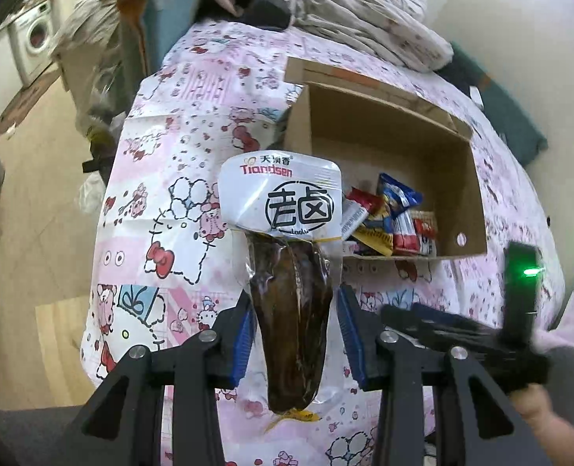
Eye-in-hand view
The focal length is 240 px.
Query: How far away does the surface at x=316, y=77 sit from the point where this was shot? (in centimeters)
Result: 36.4 centimetres
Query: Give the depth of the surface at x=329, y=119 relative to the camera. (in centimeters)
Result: 28.3 centimetres
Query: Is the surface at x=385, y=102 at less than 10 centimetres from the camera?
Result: No
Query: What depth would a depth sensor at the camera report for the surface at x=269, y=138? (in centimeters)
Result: 36.2 centimetres
